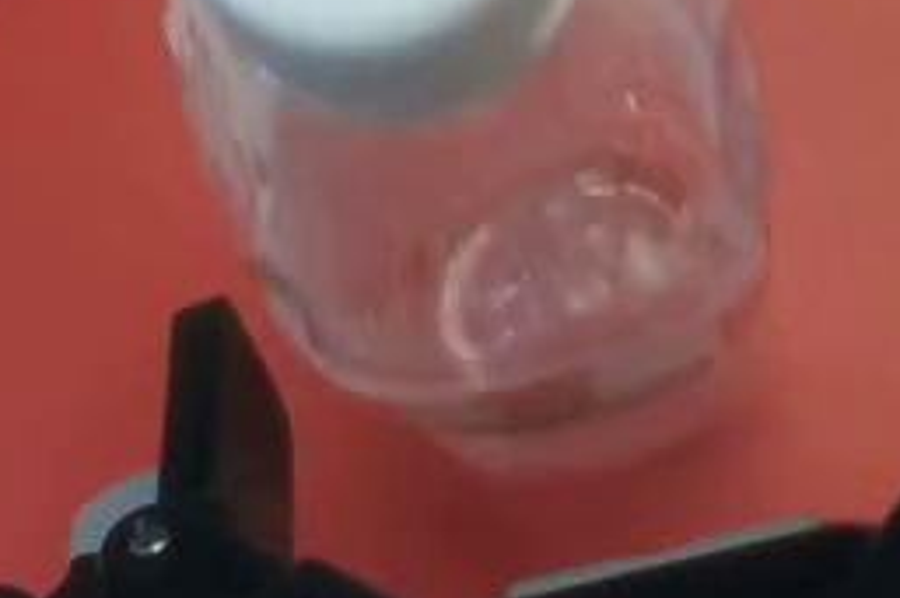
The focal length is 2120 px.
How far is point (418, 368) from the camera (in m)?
0.228
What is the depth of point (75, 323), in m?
0.407
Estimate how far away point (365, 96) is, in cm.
17.3
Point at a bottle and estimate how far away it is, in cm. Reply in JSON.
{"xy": [471, 82], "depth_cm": 17.4}
